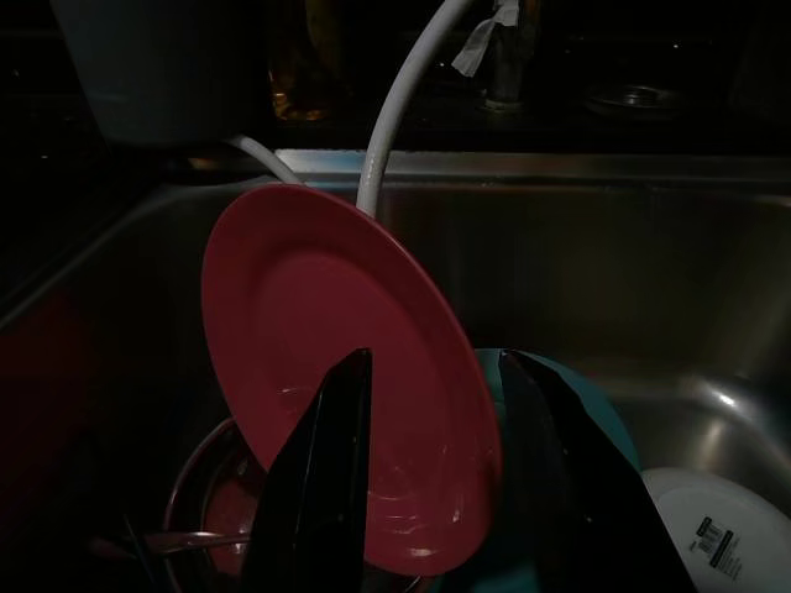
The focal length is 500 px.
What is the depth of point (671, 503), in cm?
32.4
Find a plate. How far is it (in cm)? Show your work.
Position in the image: (323, 323)
Edge pixels: (249, 192), (453, 567)
Span in pixels = √((453 − 249)² + (567 − 192)²) = 427 px
Real span ≈ 19.5 cm
Distance = focal length × real span ÷ span in pixels = 500 × 19.5 ÷ 427 = 22.8 cm
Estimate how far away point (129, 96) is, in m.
0.326
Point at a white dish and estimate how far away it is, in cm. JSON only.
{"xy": [717, 524], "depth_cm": 31.2}
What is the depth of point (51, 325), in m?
0.263
